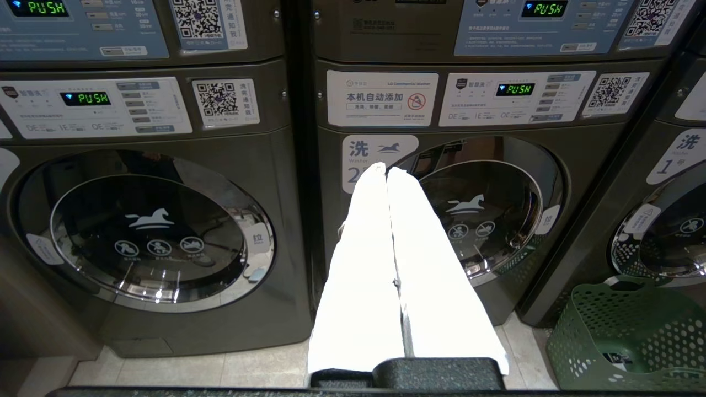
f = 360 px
Estimate how far from the lens the surface at (x=485, y=103) is. In mm, please. Reply in plain English.
=> Looks like 674 millimeters.
Which has the larger depth value, the surface at (x=258, y=242) or the surface at (x=553, y=361)? Reply in plain English.
=> Looks like the surface at (x=553, y=361).
Find the real distance, not the image one, between the surface at (x=611, y=360) and the surface at (x=639, y=155). In mm, please. Reply in plain English.
=> Roughly 879 millimeters in a straight line.
Which is the more faraway one, the surface at (x=639, y=155) or the surface at (x=611, y=360)? Reply in plain English.
=> The surface at (x=611, y=360) lies farther out.
The surface at (x=574, y=29) is how far from the surface at (x=485, y=103) (mm)? Reply in plain English.
=> I get 178 millimeters.
